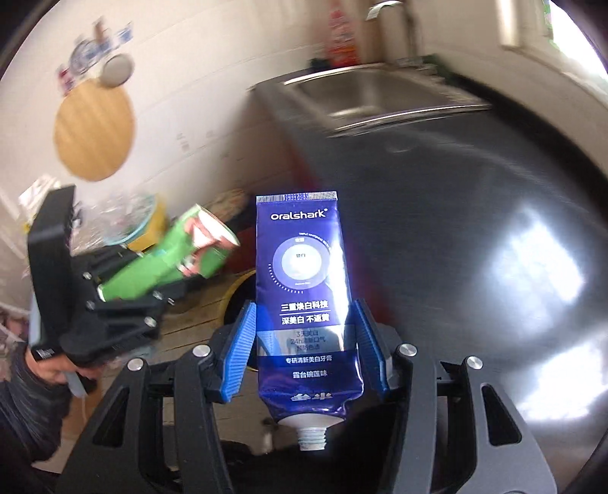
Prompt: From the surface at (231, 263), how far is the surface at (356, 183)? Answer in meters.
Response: I'd say 0.971 m.

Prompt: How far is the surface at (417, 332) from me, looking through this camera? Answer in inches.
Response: Close to 5.7 in.

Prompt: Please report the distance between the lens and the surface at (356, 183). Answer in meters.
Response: 0.248 m, roughly.

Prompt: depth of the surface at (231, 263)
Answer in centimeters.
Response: 111.0 cm, roughly.

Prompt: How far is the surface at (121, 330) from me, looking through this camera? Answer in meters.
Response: Estimated at 0.119 m.

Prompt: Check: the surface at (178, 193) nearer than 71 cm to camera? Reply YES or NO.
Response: NO

